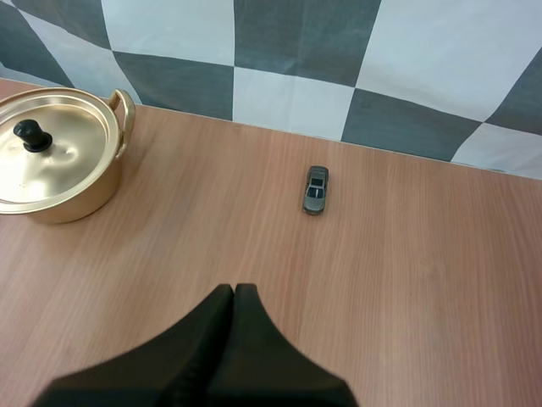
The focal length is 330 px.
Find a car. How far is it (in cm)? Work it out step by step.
Location: (318, 174)
Edges: (305, 188), (326, 191)
Span in pixels = √((326 − 305)² + (191 − 188)²) = 21 px
True span ≈ 2.6 cm
Depth = focal length × true span / span in pixels = 330 × 2.6 / 21 = 40.9 cm
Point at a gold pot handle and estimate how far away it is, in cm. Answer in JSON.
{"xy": [119, 95], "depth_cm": 36.7}
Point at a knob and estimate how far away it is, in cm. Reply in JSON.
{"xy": [38, 140], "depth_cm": 33.8}
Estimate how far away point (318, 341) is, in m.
0.341
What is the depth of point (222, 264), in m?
0.375
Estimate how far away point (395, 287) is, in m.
0.372
